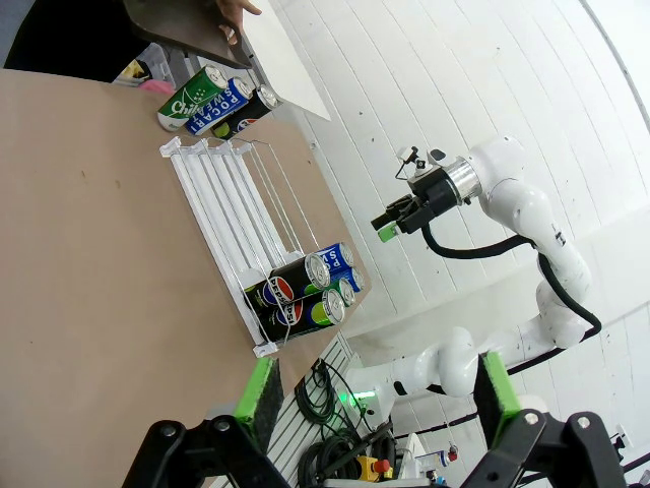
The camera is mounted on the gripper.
I'm checking: the surface at [618, 231] further than 110 inches from the camera? (Y/N)
=> N.
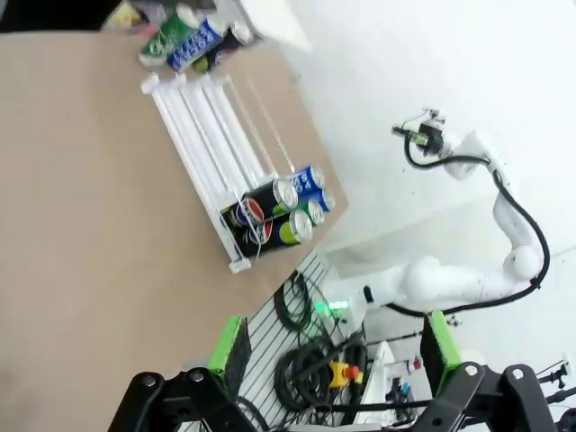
I'm checking: the rack at pixel [202, 135] further than 12 inches from the camera? (Y/N)
=> Y.
